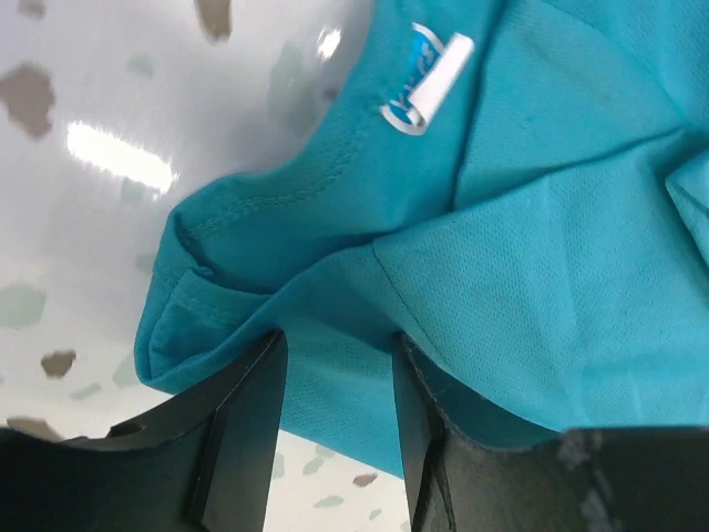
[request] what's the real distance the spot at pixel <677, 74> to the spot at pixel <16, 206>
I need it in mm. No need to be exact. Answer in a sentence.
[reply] The actual distance between the spot at pixel <677, 74> and the spot at pixel <16, 206> is close to 191 millimetres.
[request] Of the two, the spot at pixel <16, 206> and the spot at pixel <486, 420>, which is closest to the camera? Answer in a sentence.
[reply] Weighing the spot at pixel <16, 206> against the spot at pixel <486, 420> for camera distance, the nearer is the spot at pixel <486, 420>.
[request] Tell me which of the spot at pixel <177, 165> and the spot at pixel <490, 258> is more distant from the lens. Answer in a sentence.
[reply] Of the two, the spot at pixel <177, 165> and the spot at pixel <490, 258>, the farther is the spot at pixel <490, 258>.
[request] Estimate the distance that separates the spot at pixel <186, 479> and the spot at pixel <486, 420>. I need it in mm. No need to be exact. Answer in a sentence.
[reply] Taking depth into account, the spot at pixel <186, 479> and the spot at pixel <486, 420> are 49 millimetres apart.
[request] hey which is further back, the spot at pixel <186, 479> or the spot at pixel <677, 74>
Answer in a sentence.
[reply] Looking at the spot at pixel <186, 479> and the spot at pixel <677, 74>, the one further back is the spot at pixel <677, 74>.
